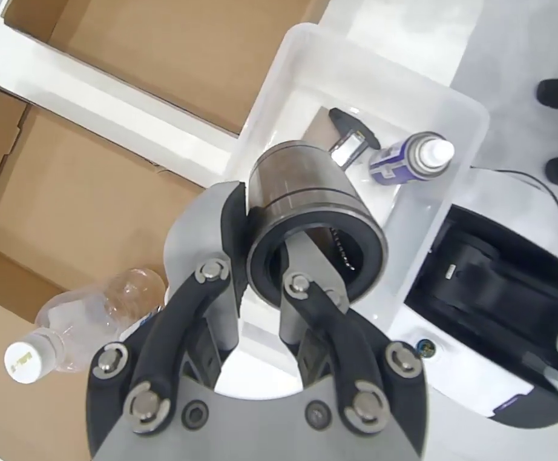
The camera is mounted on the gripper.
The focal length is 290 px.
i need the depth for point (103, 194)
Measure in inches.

Estimated at 14 inches.

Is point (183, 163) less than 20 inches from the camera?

yep

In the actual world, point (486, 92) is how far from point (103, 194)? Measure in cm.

I get 130 centimeters.

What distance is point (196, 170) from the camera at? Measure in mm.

I'd estimate 353 millimeters.

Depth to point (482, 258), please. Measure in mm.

823 millimeters or so.

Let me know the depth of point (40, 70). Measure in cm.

It's about 34 centimeters away.

